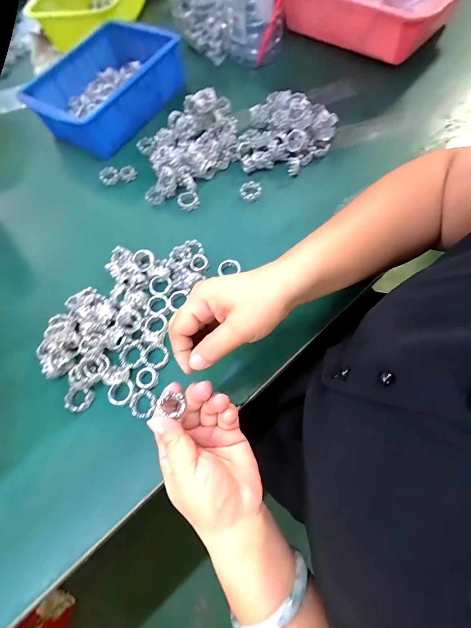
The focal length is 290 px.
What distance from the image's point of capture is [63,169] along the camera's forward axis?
20.45 inches

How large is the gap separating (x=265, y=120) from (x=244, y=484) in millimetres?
492

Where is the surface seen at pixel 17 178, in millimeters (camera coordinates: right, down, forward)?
(-396, -246, 533)

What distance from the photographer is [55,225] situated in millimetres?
487

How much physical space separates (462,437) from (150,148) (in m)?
0.531

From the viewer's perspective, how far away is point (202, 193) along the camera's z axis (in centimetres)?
43.0

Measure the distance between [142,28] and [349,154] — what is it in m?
0.412

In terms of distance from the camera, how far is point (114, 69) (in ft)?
1.777

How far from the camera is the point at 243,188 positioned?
41.5 cm

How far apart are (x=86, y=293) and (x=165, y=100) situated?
39.4 centimetres

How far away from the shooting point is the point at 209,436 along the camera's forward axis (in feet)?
0.837

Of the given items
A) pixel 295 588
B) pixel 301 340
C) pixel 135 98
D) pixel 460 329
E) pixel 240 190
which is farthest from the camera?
pixel 135 98

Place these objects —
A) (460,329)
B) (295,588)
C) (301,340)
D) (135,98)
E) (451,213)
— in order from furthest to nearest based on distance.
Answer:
(135,98), (301,340), (451,213), (295,588), (460,329)

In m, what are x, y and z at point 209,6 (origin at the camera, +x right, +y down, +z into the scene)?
(-0.044, -0.519, 0.495)

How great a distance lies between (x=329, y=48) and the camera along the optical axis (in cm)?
51.8

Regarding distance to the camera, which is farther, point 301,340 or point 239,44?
point 239,44

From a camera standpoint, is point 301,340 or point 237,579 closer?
point 237,579

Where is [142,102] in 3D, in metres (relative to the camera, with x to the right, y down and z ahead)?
(-0.157, -0.358, 0.496)

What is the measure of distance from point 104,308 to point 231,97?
48.6 centimetres

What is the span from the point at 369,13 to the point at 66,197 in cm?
55.1

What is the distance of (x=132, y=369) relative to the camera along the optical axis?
1.111 ft

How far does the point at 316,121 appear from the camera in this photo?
414 millimetres

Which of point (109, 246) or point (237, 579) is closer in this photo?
point (237, 579)
